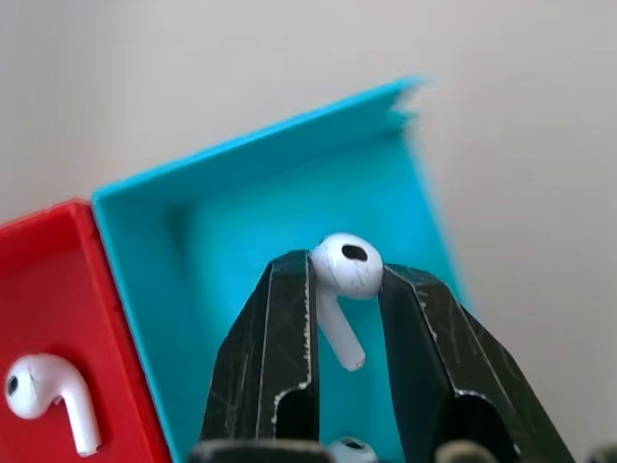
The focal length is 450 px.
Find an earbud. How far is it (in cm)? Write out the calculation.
Pixel: (41, 380)
Opposite edges: (10, 368), (96, 422)
Size in pixels = √((96 - 10)² + (422 - 368)²) = 102 px
Physical size ≈ 2.5 cm
Distance from the camera = focal length · physical size / size in pixels = 450 · 2.5 / 102 = 11.0 cm
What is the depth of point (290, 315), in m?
0.07
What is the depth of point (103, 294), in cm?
9.4
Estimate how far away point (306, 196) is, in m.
0.12
